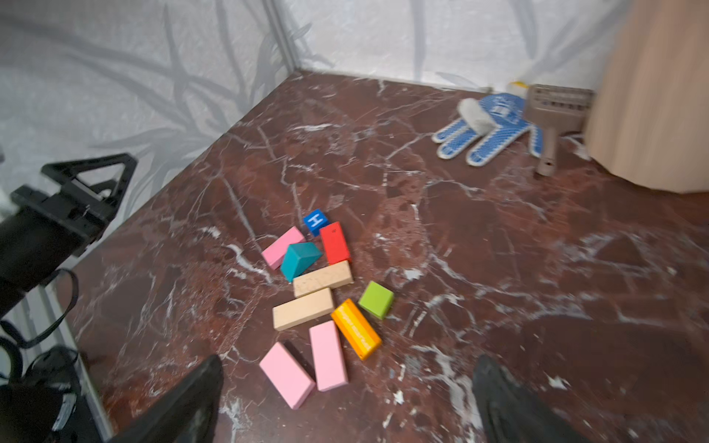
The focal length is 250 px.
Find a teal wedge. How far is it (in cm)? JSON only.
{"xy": [299, 258], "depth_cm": 33.5}
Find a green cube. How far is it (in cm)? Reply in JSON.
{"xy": [377, 299], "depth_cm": 29.3}
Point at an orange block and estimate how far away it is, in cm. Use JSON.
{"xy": [355, 329], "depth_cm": 27.9}
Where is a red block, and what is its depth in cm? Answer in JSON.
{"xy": [335, 243], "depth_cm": 34.9}
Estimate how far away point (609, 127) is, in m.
0.297
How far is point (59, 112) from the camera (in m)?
0.447
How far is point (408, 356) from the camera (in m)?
0.267
